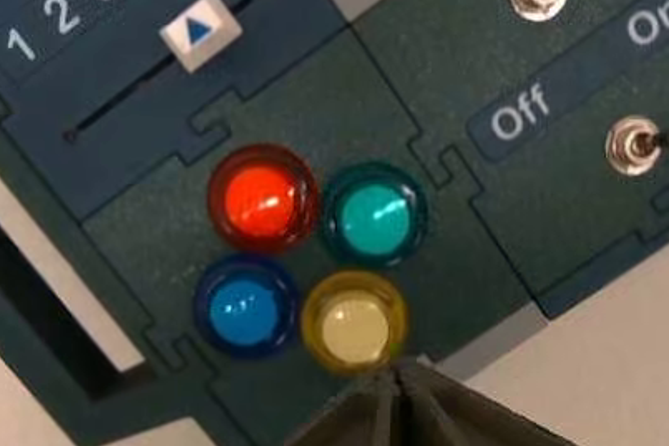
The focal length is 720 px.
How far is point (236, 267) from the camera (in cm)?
21.2
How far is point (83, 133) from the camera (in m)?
0.206
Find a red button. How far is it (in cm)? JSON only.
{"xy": [266, 198], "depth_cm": 20.3}
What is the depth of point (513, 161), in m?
0.211
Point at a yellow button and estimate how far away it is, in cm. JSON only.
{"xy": [354, 325], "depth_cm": 21.2}
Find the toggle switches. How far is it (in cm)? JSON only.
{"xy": [639, 145], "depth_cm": 20.6}
